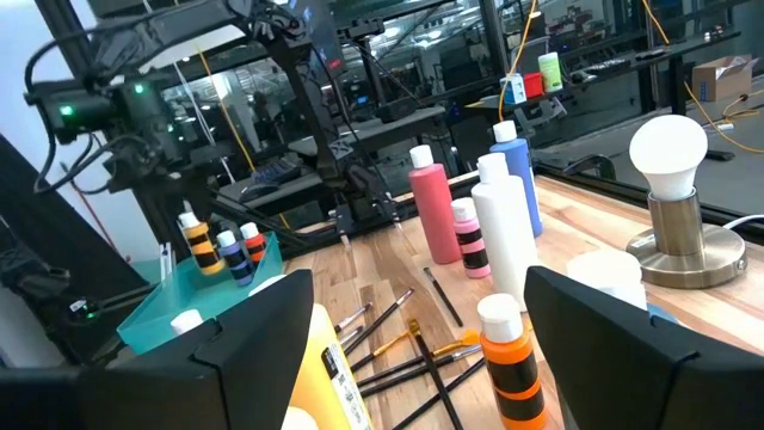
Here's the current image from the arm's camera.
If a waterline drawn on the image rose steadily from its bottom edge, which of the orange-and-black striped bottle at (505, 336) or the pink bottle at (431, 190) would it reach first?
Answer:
The orange-and-black striped bottle
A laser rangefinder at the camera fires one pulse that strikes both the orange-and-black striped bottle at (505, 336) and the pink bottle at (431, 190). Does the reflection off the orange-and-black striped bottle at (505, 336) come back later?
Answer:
No
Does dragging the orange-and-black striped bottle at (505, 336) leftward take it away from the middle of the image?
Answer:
No
